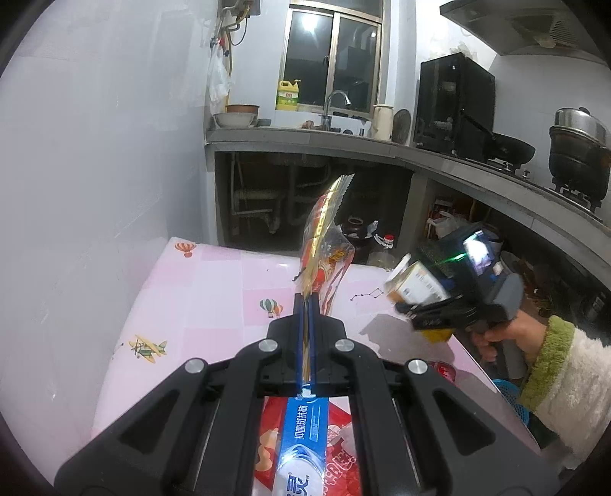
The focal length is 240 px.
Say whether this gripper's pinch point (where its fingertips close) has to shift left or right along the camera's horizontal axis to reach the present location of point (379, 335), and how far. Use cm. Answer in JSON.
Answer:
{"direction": "right", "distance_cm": 12.3}

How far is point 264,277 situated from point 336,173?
1.073 meters

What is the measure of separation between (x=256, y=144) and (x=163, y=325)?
899 mm

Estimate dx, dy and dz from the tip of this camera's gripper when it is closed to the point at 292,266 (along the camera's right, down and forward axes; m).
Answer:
(-0.033, 0.020, 0.403)

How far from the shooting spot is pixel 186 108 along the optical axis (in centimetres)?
61.9

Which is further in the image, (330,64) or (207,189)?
(330,64)

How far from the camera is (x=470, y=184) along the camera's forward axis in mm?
640

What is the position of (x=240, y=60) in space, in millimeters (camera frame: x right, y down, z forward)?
(-448, -1231, 1180)

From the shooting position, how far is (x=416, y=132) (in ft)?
4.298

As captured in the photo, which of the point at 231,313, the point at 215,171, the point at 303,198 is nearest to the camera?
the point at 231,313

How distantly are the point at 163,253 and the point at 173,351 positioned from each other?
1.024 ft

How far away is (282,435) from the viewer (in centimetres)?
17.8

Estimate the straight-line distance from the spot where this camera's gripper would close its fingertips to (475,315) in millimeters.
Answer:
183

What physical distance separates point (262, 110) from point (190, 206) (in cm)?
94.1

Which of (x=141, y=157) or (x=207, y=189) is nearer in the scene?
(x=141, y=157)

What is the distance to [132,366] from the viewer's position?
0.766 ft

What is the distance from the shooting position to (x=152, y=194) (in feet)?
1.581

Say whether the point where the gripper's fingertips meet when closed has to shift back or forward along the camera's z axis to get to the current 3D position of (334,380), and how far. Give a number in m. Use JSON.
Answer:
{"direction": "back", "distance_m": 0.060}

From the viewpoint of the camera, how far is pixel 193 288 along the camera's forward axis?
419 mm

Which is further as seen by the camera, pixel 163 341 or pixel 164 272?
pixel 164 272

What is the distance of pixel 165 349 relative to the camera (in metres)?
0.281

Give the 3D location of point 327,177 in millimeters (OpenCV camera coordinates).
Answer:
(122, -404, 1407)

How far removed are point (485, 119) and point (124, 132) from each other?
5.098 ft

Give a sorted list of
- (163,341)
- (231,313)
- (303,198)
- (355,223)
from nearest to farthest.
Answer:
1. (163,341)
2. (231,313)
3. (355,223)
4. (303,198)

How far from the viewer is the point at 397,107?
1.436m

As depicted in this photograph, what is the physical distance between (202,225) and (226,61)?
2.595 ft

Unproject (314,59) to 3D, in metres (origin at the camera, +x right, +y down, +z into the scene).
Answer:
(0.054, -1.372, 1.362)
